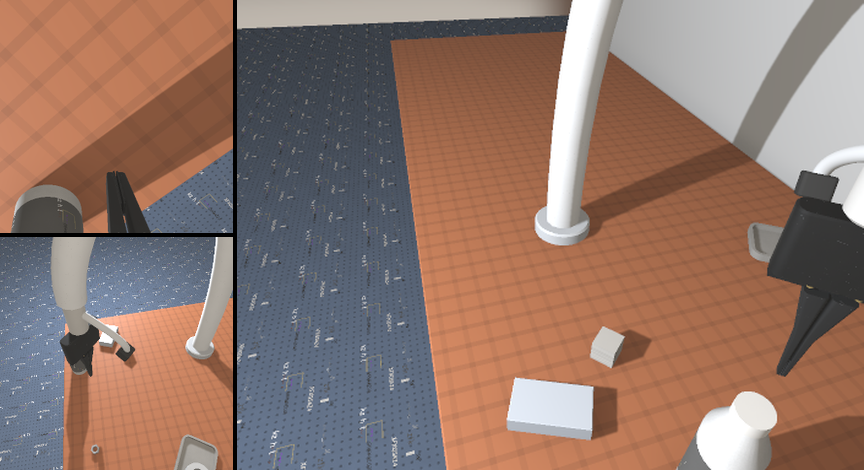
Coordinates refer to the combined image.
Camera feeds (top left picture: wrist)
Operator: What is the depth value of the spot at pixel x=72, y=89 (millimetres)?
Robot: The camera is 235 mm from the spot at pixel x=72, y=89.
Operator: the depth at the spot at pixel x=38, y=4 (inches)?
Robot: Approximately 8.2 in.
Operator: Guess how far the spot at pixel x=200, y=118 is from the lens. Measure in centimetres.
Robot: Estimated at 26.0 cm.
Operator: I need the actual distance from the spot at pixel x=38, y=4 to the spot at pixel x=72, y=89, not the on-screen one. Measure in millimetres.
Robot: I get 60 mm.
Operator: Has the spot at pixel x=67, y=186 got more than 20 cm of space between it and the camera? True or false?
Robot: true
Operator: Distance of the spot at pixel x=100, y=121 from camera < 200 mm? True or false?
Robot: false
